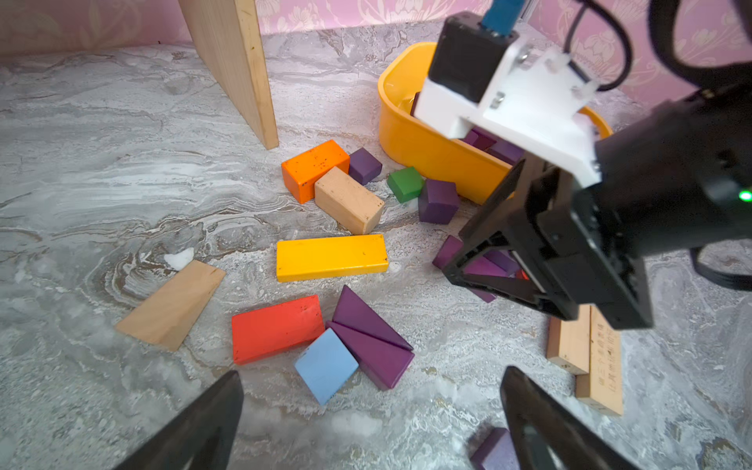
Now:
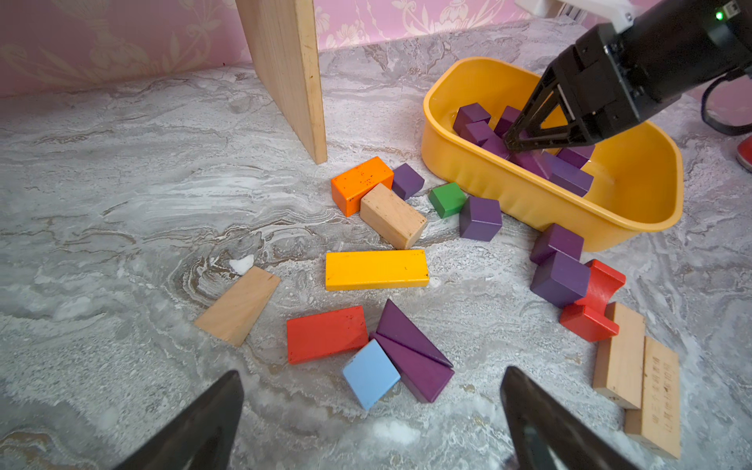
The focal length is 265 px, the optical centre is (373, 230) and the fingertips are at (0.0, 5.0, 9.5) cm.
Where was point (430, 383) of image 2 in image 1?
[390, 369]
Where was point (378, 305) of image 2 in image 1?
[336, 294]
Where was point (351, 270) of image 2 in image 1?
[306, 258]
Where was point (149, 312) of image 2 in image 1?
[58, 320]
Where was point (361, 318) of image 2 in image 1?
[317, 308]
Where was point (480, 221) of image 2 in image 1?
[438, 204]
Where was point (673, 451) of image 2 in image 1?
[617, 409]
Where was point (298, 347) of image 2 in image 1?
[245, 344]
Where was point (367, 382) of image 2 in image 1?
[322, 375]
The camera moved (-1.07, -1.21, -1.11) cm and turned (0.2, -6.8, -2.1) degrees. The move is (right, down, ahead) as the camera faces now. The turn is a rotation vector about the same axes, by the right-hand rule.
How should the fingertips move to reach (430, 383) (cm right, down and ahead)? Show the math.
Same point in image 1: (390, 369)
Lens distortion: small
Corrected for the turn = (390, 369) rotated by (-0.2, 6.8, 2.1) degrees = (417, 373)
Parallax in x = 417 − 430 = -13 px
Pixels from centre = 417 − 373 = 44 px
Depth = (focal length × move right − pixels from centre × move ahead) ÷ parallax = (265 × (-1.07) − 44 × (-1.11)) ÷ (-13) = (-283.55 − (-48.84)) ÷ (-13) = -234.71 ÷ (-13) = 18.1 cm
Right of the camera ≈ 3.9 cm
Down from the camera ≈ 9.8 cm
From the fingertips = (right, down, depth) − fingertips = (3.9, 9.8, 18.1) − (0.0, 5.0, 9.5) = (3.9, 4.8, 8.6) cm
Is that point where the fingertips would close? no
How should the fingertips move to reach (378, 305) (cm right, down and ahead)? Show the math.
Same point in image 1: (336, 294)
Lens distortion: small
Corrected for the turn = (336, 294) rotated by (-0.2, 6.8, 2.1) degrees = (365, 294)
Parallax in x = 365 − 378 = -13 px
Pixels from centre = 365 − 373 = -8 px
Depth = (focal length × move right − pixels from centre × move ahead) ÷ parallax = (265 × (-1.07) − (-8) × (-1.11)) ÷ (-13) = (-283.55 − 8.88) ÷ (-13) = -292.43 ÷ (-13) = 22.5 cm
Right of the camera ≈ 0.5 cm
Down from the camera ≈ 6.0 cm
From the fingertips = (right, down, depth) − fingertips = (0.5, 6.0, 22.5) − (0.0, 5.0, 9.5) = (0.5, 1.0, 13.0) cm
Is that point where the fingertips would close? no
